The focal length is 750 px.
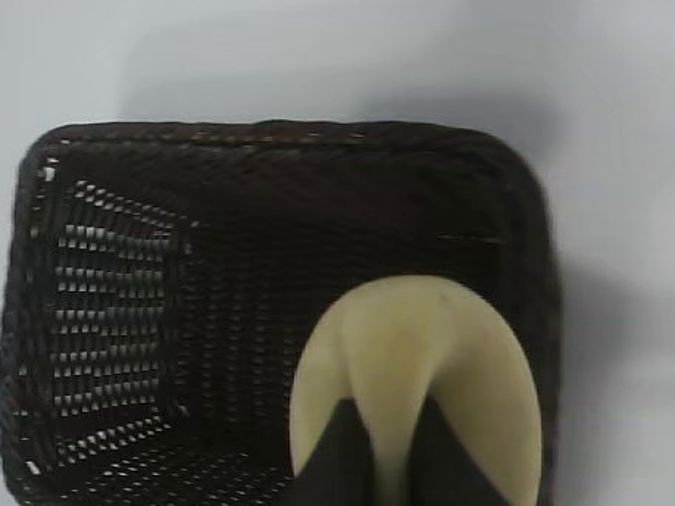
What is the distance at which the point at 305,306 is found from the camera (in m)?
0.38

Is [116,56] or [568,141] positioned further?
[116,56]

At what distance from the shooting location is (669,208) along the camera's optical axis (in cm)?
29.1

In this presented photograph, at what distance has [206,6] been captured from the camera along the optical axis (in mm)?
452

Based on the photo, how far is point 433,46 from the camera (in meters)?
0.37

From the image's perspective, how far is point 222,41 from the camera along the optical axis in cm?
44.0

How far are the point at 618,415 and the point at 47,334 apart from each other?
27.5cm

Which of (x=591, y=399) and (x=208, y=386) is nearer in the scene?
(x=591, y=399)

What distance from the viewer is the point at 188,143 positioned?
0.32 meters

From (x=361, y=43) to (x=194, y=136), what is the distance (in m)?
0.12

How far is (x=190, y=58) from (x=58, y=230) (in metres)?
0.13

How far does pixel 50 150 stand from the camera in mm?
376

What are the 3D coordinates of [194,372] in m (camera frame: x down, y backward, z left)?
(0.066, -0.418, 0.078)

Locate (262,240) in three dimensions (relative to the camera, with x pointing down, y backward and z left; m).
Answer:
(-0.007, -0.400, 0.039)

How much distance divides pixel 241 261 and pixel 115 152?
3.48 inches

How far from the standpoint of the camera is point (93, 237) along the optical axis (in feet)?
1.33

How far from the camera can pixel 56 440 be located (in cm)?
38.3

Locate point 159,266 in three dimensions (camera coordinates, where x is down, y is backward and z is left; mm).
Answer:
(8, -433, 101)

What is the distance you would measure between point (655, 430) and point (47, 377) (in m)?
0.29

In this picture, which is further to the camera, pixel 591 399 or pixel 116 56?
pixel 116 56

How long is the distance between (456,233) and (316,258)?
7.9cm
